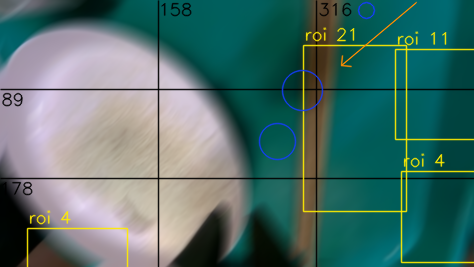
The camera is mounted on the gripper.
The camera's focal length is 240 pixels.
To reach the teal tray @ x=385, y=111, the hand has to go right.
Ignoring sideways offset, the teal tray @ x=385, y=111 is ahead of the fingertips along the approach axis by 4.9cm.
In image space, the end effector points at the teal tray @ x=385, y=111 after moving up.
